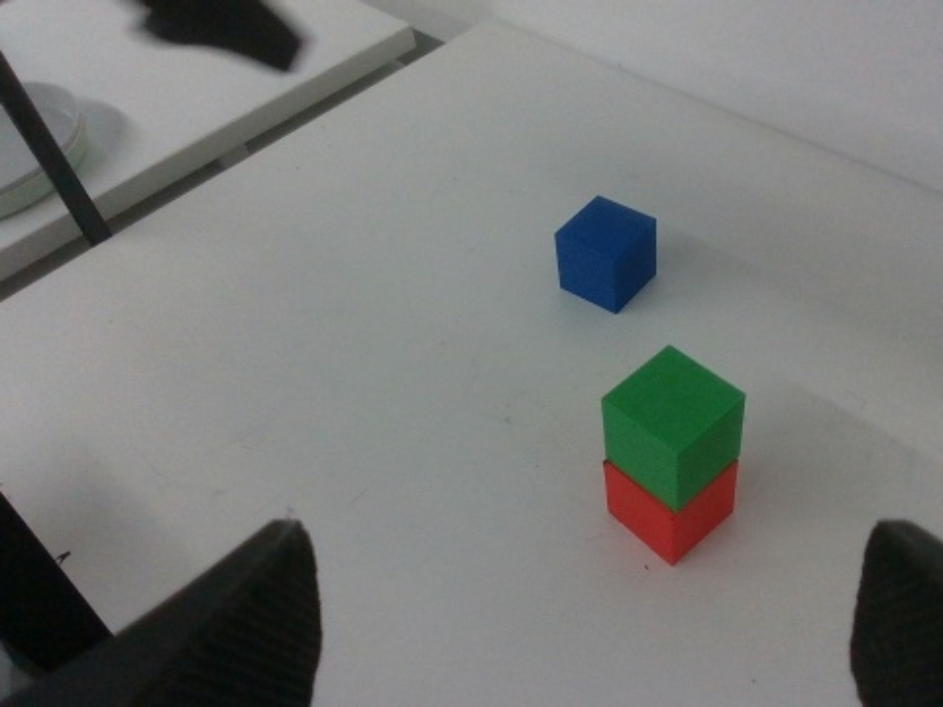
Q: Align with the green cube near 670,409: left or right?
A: Right.
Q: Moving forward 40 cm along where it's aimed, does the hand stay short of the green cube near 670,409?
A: Nope.
